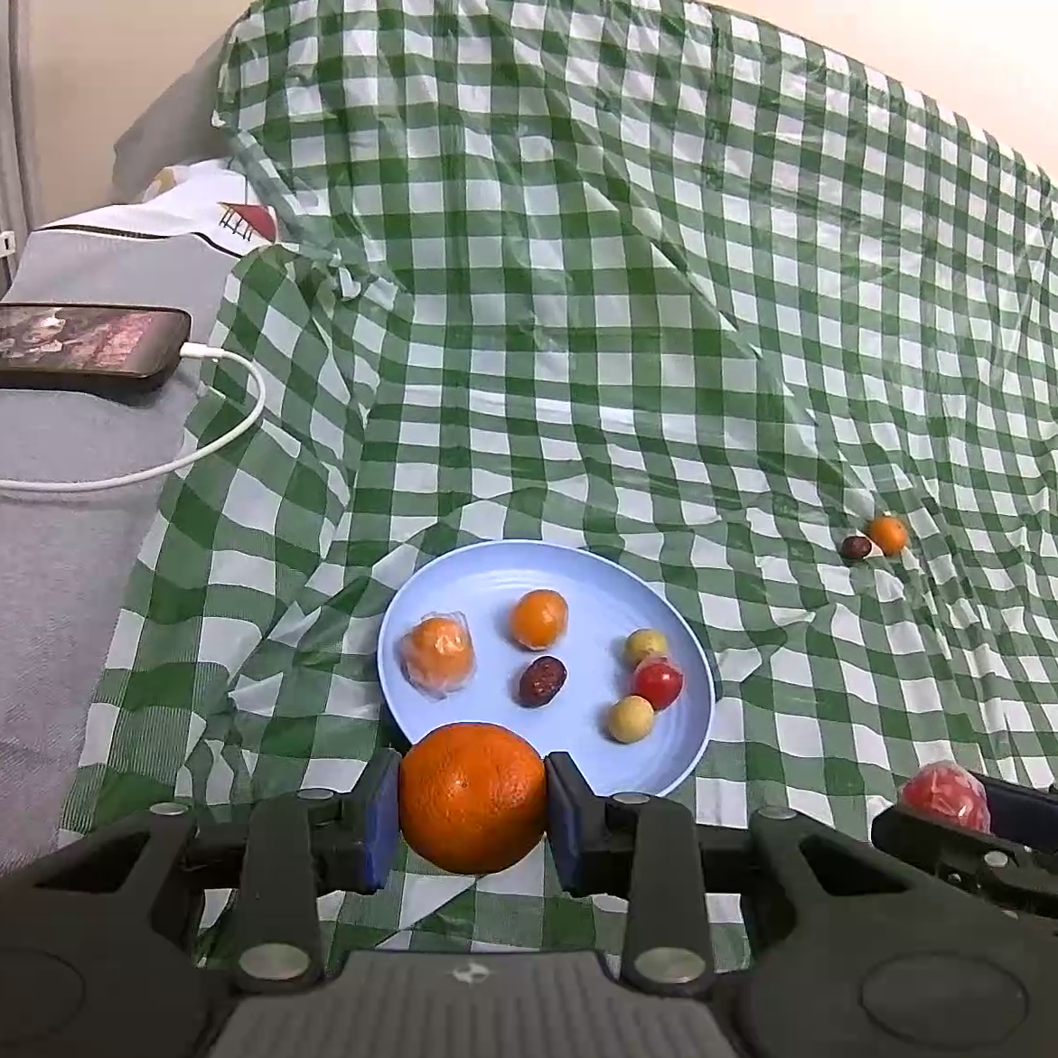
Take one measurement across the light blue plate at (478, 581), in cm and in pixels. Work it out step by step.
Actual size ≈ 19.8 cm
Edges: (385, 615), (713, 706)
Apparent size = √((713 − 385)² + (706 − 615)²) = 340 px
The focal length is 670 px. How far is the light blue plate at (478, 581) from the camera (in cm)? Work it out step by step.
Depth = focal length × actual size ÷ apparent size = 670 × 19.8 ÷ 340 = 39.0 cm
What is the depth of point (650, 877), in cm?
7.8
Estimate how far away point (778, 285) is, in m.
0.599
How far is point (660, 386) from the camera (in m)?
0.598
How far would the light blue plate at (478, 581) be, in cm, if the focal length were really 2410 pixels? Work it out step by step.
Depth = focal length × actual size ÷ apparent size = 2410 × 19.8 ÷ 340 = 140.3 cm
